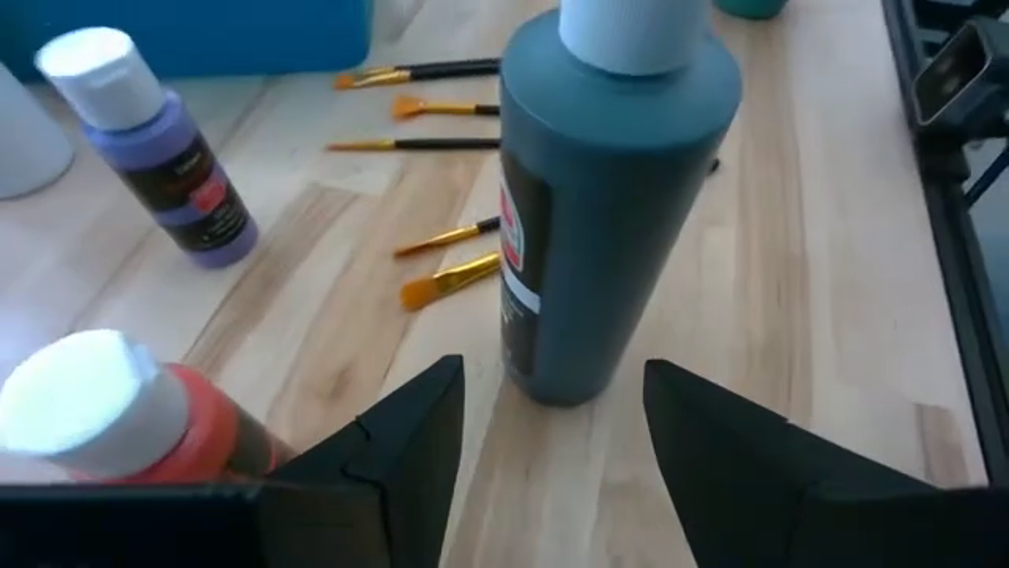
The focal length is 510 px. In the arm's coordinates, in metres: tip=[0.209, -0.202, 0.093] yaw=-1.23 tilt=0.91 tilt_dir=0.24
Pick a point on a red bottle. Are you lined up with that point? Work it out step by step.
Red bottle: at (109, 426)
Spot straight below the gripper: (505, 472)
Gap right in the image ≈ -0.088 m
Gap up in the image ≈ -0.013 m (as if seen from straight overhead; perspective puts the point's pixel above the landing spot)
Image right, in the arm's axes = (cos(yaw), sin(yaw)) = (cos(-1.23), sin(-1.23)) = (0.334, -0.942)
Image up, in the arm's axes = (-sin(yaw), cos(yaw)) = (0.942, 0.334)
Move = gap right × image right + gap up × image up = -0.088 × (0.334, -0.942) + (-0.013) × (0.942, 0.334) = (-0.042, 0.079) m
New position = tip + move = (0.209, -0.202) + (-0.042, 0.079) = (0.167, -0.123) m
Length of the move = √((-0.042)² + 0.079²) = 0.089 m
Lined up (within 0.02 m)? 0.089 ≥ 0.02, so no
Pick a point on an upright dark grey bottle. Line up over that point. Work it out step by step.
Upright dark grey bottle: at (607, 205)
Spot straight below the gripper: (505, 472)
Gap right in the image ≈ 0.008 m
Gap up in the image ≈ 0.028 m
Image right, in the arm's axes = (cos(yaw), sin(yaw)) = (cos(-1.23), sin(-1.23)) = (0.334, -0.942)
Image up, in the arm's axes = (-sin(yaw), cos(yaw)) = (0.942, 0.334)
Move = gap right × image right + gap up × image up = 0.008 × (0.334, -0.942) + 0.028 × (0.942, 0.334) = (0.029, 0.002) m
New position = tip + move = (0.209, -0.202) + (0.029, 0.002) = (0.238, -0.200) m
Length of the move = √(0.029² + 0.002²) = 0.029 m
Lined up to begin with (within 0.02 m)? 0.029 ≥ 0.02, so no
